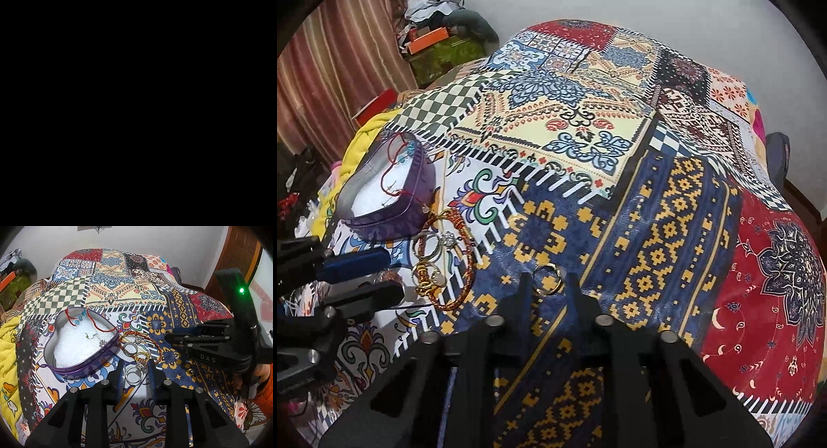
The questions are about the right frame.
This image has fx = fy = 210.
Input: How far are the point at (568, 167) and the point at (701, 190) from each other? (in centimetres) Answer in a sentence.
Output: In the real scene, the point at (568, 167) and the point at (701, 190) are separated by 9.3cm, point to point.
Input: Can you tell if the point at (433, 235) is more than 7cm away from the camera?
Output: Yes.
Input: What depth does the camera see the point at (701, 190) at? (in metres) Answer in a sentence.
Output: The point at (701, 190) has a depth from the camera of 0.112m.
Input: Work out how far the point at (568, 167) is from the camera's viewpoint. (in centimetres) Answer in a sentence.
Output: Relative to the camera, the point at (568, 167) sits at a depth of 13.2cm.
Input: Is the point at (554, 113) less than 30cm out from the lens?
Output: Yes.
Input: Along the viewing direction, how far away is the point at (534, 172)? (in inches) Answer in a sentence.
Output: The estimated depth of the point at (534, 172) from the camera is 5.5in.
